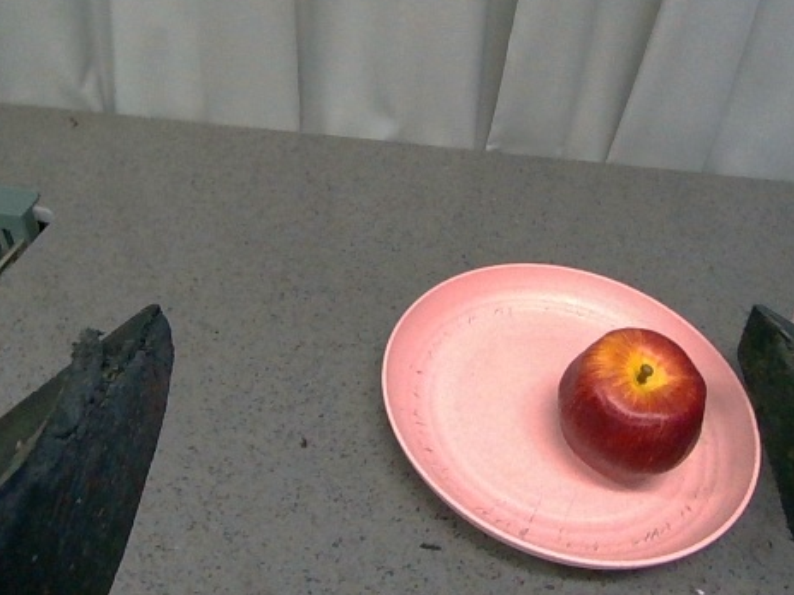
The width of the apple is 0.082 m.
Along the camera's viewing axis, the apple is 0.362 m out.
